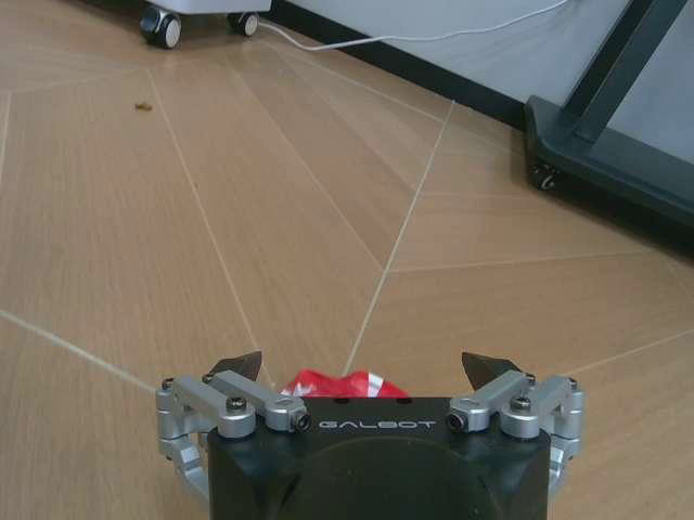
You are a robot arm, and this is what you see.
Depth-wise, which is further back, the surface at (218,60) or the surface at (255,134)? surface at (218,60)
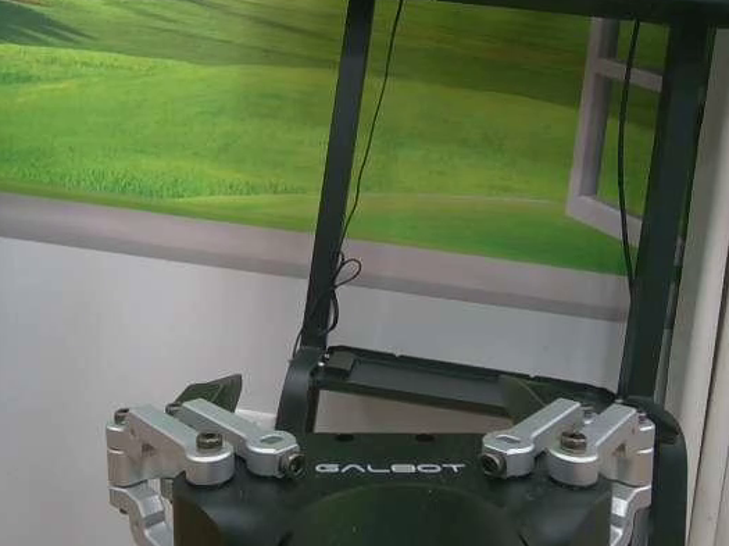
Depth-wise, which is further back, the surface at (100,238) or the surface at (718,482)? surface at (100,238)
